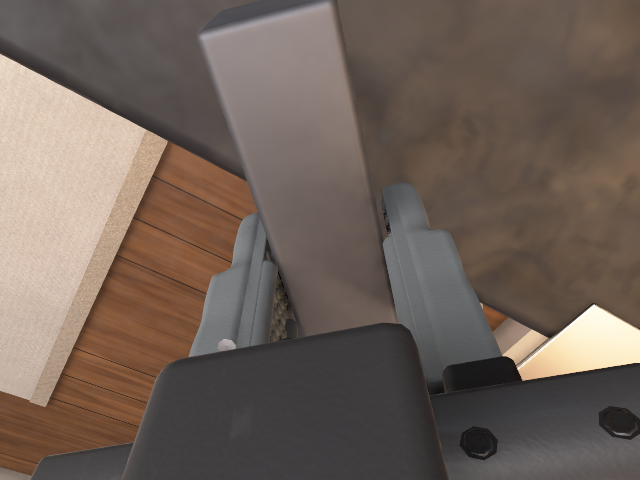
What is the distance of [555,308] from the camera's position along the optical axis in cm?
32.0

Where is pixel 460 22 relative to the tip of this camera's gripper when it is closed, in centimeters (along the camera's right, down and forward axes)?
(6.0, -9.8, 6.5)

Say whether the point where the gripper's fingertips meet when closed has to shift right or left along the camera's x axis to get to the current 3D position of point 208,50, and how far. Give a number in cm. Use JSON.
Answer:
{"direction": "left", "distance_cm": 2.8}

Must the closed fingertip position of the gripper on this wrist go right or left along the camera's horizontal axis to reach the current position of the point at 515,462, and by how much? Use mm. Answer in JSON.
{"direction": "right", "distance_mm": 20}

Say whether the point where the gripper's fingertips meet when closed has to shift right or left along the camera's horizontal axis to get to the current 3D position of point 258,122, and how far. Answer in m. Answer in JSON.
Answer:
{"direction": "left", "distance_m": 0.019}

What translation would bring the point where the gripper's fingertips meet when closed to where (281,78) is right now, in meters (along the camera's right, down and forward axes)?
(-0.013, -0.033, -0.054)

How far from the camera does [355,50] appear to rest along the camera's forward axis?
0.753 feet

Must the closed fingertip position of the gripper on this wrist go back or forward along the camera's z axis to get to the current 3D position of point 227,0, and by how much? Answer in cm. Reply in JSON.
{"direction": "forward", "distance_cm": 5.9}

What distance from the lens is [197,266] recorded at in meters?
1.265

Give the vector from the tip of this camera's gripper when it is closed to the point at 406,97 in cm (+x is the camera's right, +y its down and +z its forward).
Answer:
(3.9, -6.9, 8.4)

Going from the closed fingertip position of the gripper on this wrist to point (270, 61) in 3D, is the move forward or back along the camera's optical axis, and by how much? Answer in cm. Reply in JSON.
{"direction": "back", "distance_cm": 5.6}

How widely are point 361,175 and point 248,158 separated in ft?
0.089

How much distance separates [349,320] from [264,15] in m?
0.084

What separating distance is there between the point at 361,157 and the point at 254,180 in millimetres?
26

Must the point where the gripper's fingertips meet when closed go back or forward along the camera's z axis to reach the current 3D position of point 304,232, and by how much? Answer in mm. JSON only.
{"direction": "back", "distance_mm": 33}

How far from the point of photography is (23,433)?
5.399 ft

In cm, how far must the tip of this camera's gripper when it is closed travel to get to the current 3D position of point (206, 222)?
107.2

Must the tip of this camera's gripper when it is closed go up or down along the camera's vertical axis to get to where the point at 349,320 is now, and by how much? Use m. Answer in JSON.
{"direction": "down", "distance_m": 0.026}

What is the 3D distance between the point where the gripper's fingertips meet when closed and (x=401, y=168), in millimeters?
118

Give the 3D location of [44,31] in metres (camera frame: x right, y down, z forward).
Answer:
(-0.127, -0.096, 0.224)
